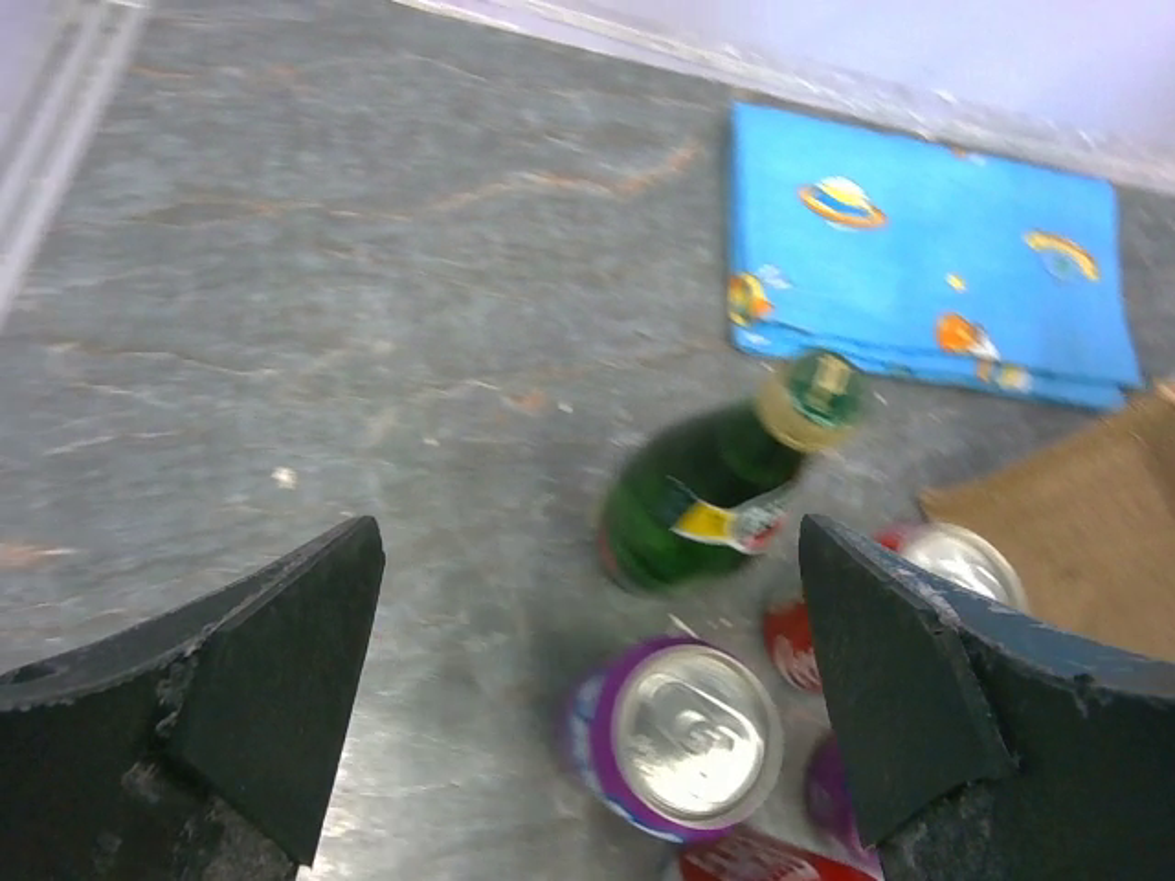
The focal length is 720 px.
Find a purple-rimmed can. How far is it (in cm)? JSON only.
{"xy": [827, 788], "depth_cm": 32.4}
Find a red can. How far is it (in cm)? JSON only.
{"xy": [784, 624], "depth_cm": 32.9}
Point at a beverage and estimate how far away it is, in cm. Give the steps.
Pixel: (674, 733)
Edges: (608, 668), (752, 812)
Size in pixels = √((752 − 608)² + (812 − 668)²) = 204 px
True size ≈ 6.3 cm
Depth = focal length × true size ÷ size in pixels = 720 × 6.3 ÷ 204 = 22.2 cm
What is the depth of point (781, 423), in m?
0.199
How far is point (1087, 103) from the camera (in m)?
0.490
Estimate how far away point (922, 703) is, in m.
0.092
